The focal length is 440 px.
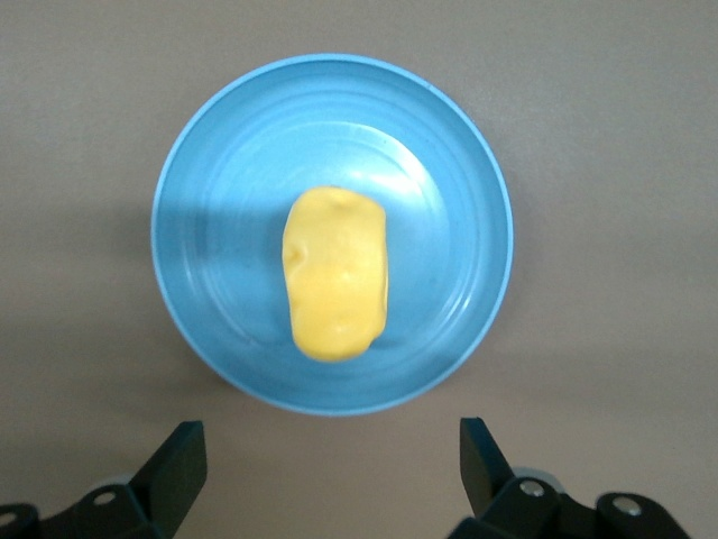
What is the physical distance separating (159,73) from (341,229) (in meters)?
0.143

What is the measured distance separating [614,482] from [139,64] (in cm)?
38.9

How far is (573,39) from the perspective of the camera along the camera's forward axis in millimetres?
233

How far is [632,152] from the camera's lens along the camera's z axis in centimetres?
24.3

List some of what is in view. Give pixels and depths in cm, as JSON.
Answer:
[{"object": "potato", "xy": [334, 273], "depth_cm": 20.9}]

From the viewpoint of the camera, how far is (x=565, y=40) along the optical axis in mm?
234

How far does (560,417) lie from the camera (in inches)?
10.80

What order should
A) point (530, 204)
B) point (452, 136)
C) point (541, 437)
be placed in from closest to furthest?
1. point (452, 136)
2. point (530, 204)
3. point (541, 437)

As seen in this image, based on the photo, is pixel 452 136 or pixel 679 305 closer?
pixel 452 136

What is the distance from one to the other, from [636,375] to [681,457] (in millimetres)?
66

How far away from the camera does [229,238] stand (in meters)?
0.255

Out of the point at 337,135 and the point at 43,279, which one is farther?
the point at 43,279

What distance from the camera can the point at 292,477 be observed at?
289 millimetres

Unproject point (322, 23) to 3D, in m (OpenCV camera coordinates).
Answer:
(-0.021, -0.136, 0.237)

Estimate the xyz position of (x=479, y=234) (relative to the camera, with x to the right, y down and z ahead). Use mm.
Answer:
(65, -21, 241)

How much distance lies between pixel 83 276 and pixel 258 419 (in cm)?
14.2

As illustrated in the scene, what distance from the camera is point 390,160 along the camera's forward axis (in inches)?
9.56

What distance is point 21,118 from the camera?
0.251m
